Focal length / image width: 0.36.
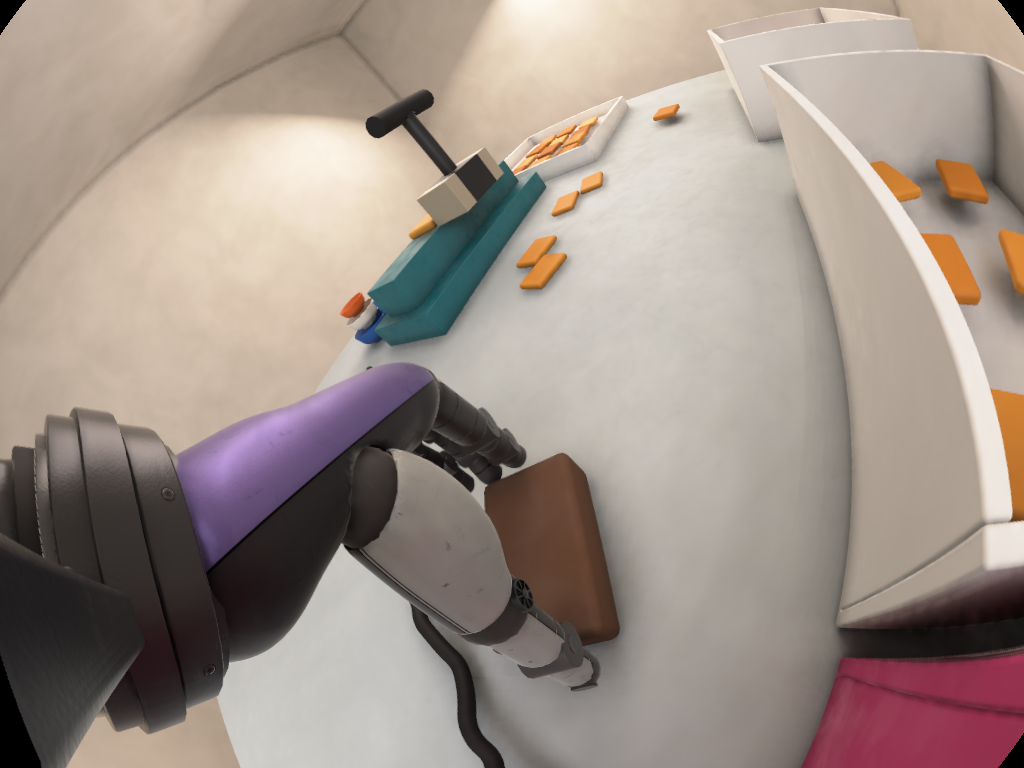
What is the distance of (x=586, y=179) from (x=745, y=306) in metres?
0.638

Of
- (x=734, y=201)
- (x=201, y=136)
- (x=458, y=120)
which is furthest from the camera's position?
(x=458, y=120)

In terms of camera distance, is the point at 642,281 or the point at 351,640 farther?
the point at 642,281

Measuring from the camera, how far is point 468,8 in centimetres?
171.9

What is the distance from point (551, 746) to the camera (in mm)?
188

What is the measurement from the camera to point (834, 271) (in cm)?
23.3

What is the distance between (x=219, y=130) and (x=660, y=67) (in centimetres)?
297.7

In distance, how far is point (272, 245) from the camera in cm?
195.2

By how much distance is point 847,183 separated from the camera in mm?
128

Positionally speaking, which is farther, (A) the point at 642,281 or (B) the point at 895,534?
(A) the point at 642,281

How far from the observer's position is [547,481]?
30.3 centimetres

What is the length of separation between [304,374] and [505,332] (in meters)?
2.047

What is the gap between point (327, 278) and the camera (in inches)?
89.13

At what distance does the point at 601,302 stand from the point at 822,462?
1.154 feet

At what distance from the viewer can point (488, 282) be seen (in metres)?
0.761

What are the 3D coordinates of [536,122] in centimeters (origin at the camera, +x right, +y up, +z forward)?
(19.4, 206.9, 245.2)

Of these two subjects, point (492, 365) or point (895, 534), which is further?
point (492, 365)

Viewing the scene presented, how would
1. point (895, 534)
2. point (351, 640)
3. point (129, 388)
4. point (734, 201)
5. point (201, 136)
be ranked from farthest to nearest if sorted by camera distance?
point (201, 136) > point (129, 388) > point (734, 201) > point (351, 640) > point (895, 534)

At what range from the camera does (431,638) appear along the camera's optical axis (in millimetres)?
284

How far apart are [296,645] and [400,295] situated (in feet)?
2.175

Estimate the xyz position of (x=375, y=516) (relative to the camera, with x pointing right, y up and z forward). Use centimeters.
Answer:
(-4.5, -4.4, 11.3)

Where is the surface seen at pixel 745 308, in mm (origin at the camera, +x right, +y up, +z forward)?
(253, 82, 344)

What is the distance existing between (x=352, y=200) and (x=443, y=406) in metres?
2.790
